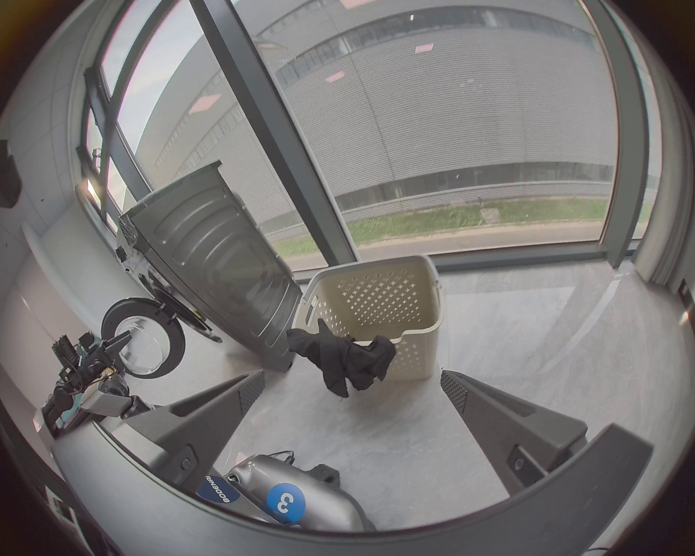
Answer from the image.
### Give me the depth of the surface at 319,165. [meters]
Roughly 0.75 meters.

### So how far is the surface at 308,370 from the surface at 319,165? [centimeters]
Best guess: 90 centimeters.

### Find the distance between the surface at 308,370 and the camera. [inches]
Its depth is about 30 inches.

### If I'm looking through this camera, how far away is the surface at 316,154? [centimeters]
Depth: 71 centimeters.

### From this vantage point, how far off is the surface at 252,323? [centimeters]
The depth is 65 centimeters.

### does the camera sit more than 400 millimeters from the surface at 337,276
yes

